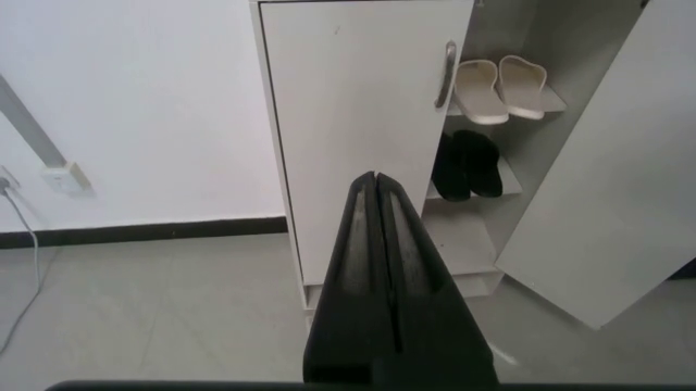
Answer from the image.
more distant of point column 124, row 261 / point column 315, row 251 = point column 124, row 261
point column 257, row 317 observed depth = 94.8cm
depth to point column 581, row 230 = 68.7cm
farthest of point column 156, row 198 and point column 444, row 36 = point column 156, row 198
